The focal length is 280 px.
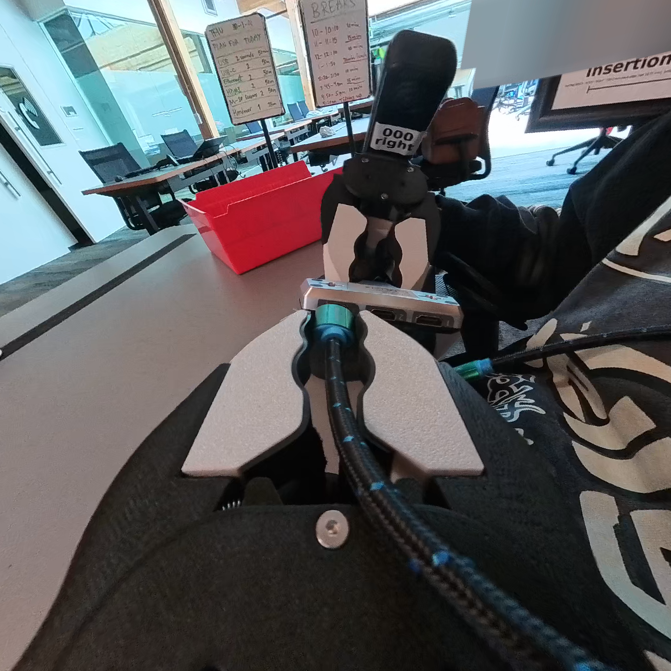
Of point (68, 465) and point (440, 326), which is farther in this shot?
point (68, 465)

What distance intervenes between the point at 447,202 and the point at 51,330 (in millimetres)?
584

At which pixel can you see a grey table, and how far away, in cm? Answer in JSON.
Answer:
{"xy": [145, 326], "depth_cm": 38.3}

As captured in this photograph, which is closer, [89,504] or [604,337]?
[604,337]

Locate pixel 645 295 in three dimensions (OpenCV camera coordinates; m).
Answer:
(0.158, -0.020, 0.144)

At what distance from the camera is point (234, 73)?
120.6 cm

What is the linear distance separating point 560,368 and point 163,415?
320 mm

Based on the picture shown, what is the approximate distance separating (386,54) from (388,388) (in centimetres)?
20.7

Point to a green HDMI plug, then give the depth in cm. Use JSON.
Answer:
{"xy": [331, 321], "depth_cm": 12.1}

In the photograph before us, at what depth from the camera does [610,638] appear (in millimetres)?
41

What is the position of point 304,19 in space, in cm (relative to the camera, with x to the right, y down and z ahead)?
(-11.5, -118.7, 105.6)

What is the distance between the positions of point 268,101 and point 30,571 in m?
1.62

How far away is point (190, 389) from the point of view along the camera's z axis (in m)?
0.27

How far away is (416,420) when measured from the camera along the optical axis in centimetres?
7.4

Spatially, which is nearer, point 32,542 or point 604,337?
point 604,337

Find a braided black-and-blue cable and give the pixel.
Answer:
(348,417)

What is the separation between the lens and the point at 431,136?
5.562 ft

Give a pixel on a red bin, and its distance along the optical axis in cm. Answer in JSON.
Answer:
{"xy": [261, 225], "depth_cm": 43.0}

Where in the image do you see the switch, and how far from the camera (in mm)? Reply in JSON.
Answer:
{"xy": [384, 303], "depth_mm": 155}

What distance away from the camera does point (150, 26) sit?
446.0 centimetres

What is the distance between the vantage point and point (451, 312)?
163mm

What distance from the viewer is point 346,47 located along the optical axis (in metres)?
1.12
